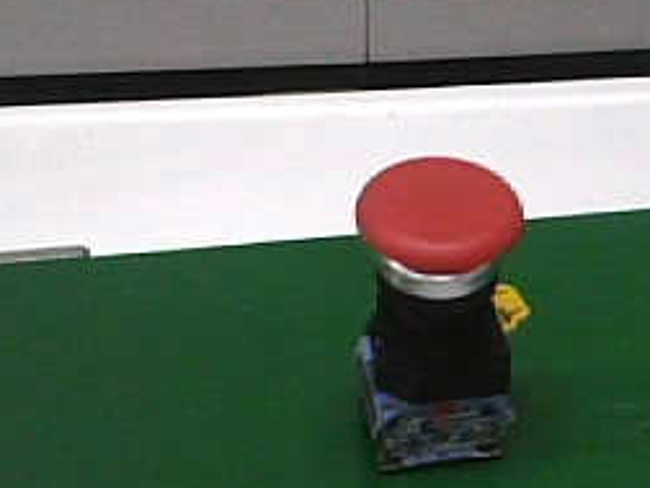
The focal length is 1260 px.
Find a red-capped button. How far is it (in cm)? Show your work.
Pixel: (434, 213)
Edges: (357, 215), (522, 215)
Apparent span = 522 - 357 = 165 px
Physical span ~ 3.6 cm
Depth = focal length * physical span / apparent span = 1260 * 3.6 / 165 = 27.5 cm
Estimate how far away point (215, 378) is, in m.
0.34
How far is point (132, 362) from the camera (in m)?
0.35
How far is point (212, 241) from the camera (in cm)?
48.6
